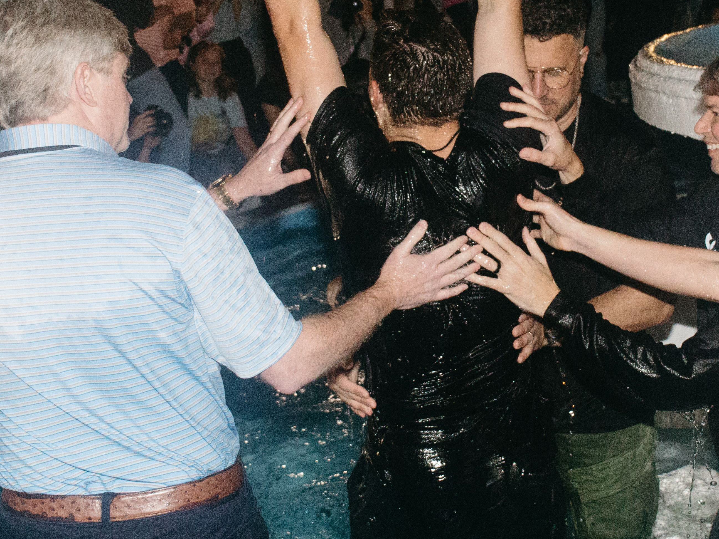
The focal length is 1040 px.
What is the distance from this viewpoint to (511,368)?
2608mm

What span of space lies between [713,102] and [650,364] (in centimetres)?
70

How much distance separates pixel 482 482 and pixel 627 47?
858 cm

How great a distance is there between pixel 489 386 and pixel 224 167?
5.52 meters

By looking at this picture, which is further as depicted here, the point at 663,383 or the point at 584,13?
the point at 584,13

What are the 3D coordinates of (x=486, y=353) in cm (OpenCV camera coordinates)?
(31, 21, 255)

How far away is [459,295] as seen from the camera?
248 centimetres

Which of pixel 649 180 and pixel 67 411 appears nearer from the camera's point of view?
pixel 67 411

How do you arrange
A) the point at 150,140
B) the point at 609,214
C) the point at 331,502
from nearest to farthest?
the point at 609,214
the point at 331,502
the point at 150,140

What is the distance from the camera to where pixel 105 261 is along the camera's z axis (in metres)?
2.00

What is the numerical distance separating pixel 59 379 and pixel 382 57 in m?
1.00

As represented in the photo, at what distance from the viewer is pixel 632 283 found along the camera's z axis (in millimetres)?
3037

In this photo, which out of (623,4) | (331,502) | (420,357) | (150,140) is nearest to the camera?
(420,357)

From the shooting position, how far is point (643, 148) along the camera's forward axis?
10.6ft

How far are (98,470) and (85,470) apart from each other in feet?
0.10

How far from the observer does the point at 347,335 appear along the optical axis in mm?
2194

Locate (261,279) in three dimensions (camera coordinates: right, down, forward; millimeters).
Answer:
(-187, 18, 2033)

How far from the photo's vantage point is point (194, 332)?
2134 mm

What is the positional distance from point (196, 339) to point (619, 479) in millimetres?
1729

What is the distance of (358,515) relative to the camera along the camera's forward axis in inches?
102

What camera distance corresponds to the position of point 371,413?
263 centimetres

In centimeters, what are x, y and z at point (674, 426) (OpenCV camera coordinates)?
(132, 66, 430)
